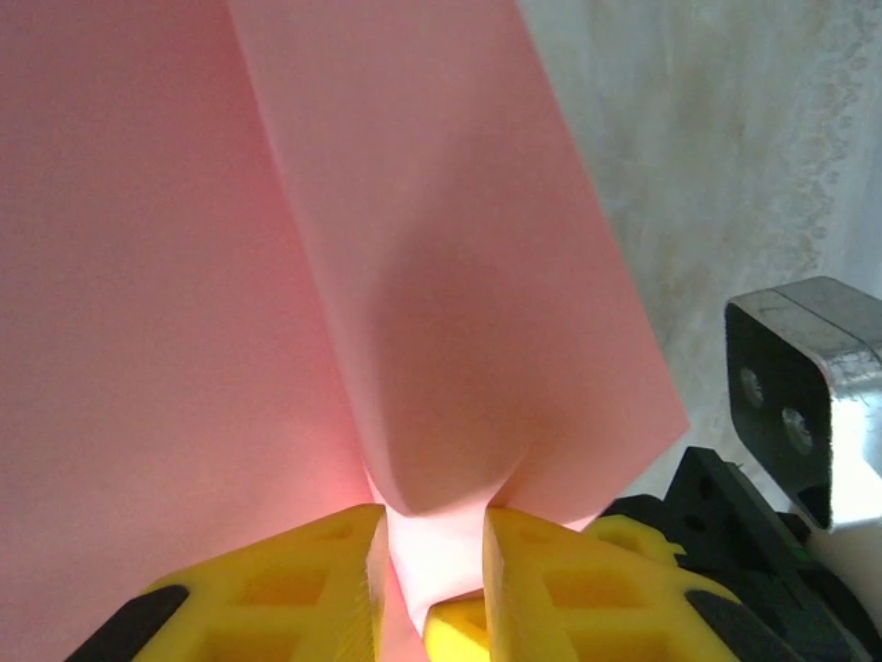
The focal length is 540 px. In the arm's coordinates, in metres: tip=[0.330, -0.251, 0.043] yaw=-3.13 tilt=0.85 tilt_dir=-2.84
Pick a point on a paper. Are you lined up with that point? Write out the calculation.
Paper: pixel (308, 248)
Where the gripper would land if it went straight down: (392, 509)
Gap right in the image ≈ -0.004 m
Gap up in the image ≈ 0.047 m
Image right, in the arm's axes = (cos(yaw), sin(yaw)) = (cos(-3.13), sin(-3.13)) = (-1.000, -0.012)
Image up, in the arm's axes = (-sin(yaw), cos(yaw)) = (0.012, -1.000)
Move = gap right × image right + gap up × image up = -0.004 × (-1.000, -0.012) + 0.047 × (0.012, -1.000) = (0.005, -0.047) m
New position = tip + move = (0.330, -0.251) + (0.005, -0.047) = (0.335, -0.298) m
Length of the move = √(0.005² + (-0.047)²) = 0.047 m
Lined up (within 0.02 m)? 0.047 ≥ 0.02, so no
